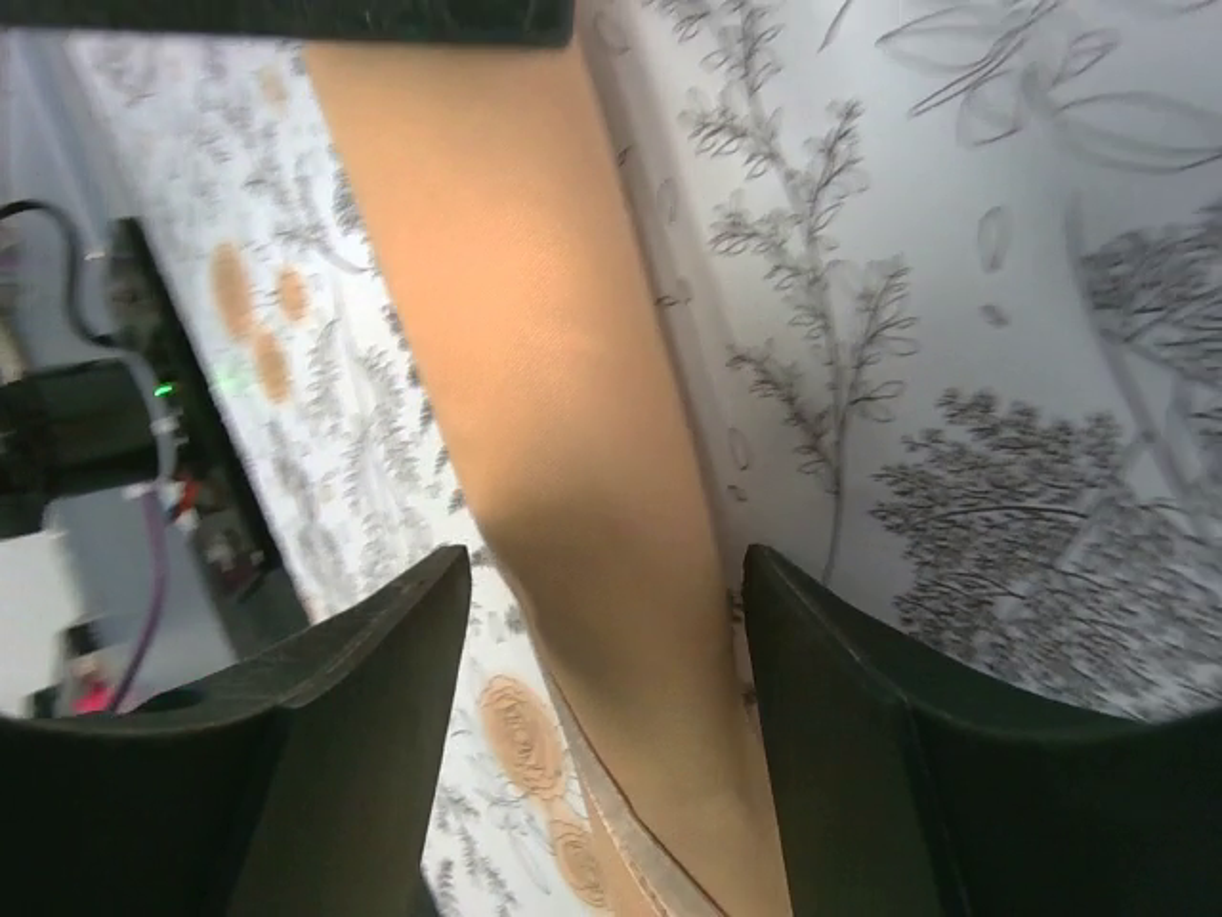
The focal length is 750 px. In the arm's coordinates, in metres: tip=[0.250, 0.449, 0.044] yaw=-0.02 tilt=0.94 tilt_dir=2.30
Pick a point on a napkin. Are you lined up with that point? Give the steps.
Napkin: pixel (554, 383)
Where the gripper would land if lowered straight down: (604, 563)
Offset right in the picture ≈ -0.007 m
Offset up in the picture ≈ 0.036 m
Picture right, in the arm's axes = (cos(yaw), sin(yaw)) = (cos(-0.02), sin(-0.02)) = (1.000, -0.020)
Picture up, in the arm's axes = (-sin(yaw), cos(yaw)) = (0.020, 1.000)
Move = offset right * picture right + offset up * picture up = -0.007 * (1.000, -0.020) + 0.036 * (0.020, 1.000) = (-0.006, 0.036) m
Target = tip + move = (0.250, 0.449) + (-0.006, 0.036) = (0.244, 0.485) m
Length of the move = sqrt((-0.006)^2 + 0.036^2) = 0.036 m
Lined up (within 0.02 m)? 0.036 >= 0.02, so no
